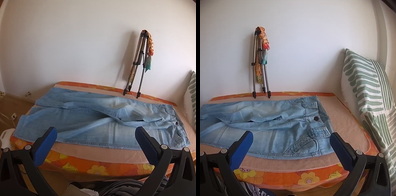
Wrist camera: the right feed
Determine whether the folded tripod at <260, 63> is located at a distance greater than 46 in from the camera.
no
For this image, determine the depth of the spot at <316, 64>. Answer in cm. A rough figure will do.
I'd say 70 cm.
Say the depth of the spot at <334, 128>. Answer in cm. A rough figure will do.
Roughly 44 cm from the viewpoint.
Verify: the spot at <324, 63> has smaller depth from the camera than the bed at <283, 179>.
no
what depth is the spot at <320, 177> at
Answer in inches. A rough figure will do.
Approximately 9 in.
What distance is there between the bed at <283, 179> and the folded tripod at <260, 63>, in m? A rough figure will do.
Close to 0.62 m.
